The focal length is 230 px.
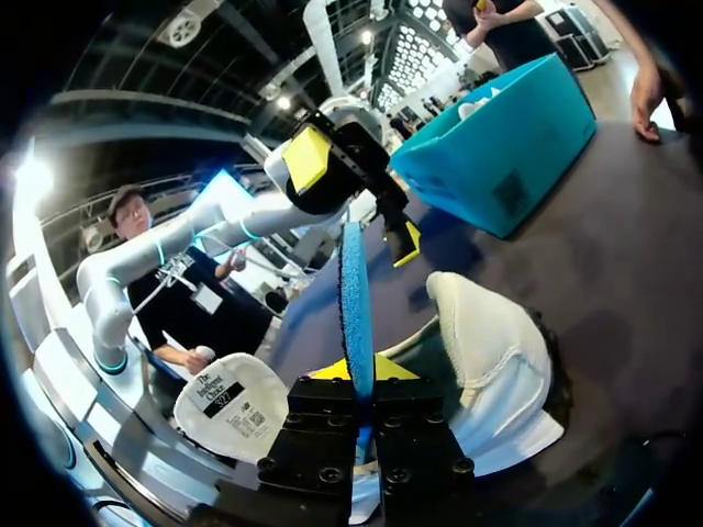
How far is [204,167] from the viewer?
4.67 m

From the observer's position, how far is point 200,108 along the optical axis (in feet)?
10.41

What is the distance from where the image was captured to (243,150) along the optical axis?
210.85 inches

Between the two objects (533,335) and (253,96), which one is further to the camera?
(253,96)

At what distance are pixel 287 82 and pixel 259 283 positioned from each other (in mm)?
5342

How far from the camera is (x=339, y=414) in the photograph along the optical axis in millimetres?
71

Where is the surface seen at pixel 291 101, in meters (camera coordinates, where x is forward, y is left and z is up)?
(5.210, 2.214, 4.951)

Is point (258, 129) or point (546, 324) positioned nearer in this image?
point (546, 324)

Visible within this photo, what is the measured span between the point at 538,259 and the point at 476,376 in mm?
179

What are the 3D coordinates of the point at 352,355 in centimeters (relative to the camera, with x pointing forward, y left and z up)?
(7.8, 0.5, -3.0)

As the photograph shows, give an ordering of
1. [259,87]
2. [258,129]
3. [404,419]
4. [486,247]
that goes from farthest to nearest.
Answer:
[258,129], [259,87], [486,247], [404,419]

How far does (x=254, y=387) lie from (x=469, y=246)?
0.953ft

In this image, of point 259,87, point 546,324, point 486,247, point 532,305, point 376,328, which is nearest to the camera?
point 546,324

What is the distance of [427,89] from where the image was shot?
5.16m

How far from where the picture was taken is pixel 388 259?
47.7 centimetres

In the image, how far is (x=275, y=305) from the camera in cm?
336.7

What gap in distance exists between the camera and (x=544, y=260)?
0.18 meters

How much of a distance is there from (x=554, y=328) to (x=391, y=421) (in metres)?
0.15

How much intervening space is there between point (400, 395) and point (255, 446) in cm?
12.1

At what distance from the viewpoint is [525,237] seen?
0.21 m

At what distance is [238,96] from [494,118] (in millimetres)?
6367

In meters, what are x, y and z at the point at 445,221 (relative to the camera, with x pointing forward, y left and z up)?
(0.395, -0.141, 0.088)

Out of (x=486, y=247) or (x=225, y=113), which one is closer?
(x=486, y=247)
